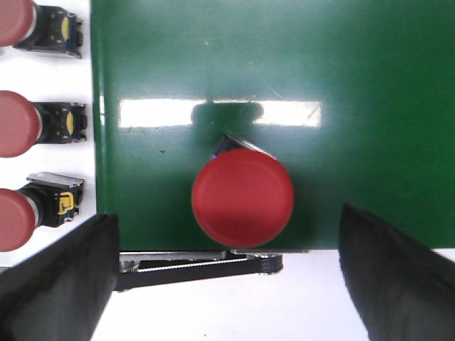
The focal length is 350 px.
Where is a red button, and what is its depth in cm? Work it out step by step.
Pixel: (242, 190)
Edge pixels: (192, 198), (293, 198)
Apparent span = 293 - 192 = 101 px
Physical span ≈ 3.5 cm
Distance from the camera = focal length * physical span / apparent span = 350 * 3.5 / 101 = 12.1 cm
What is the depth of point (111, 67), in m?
0.198
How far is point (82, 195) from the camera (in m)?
0.277
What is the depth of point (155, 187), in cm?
20.5
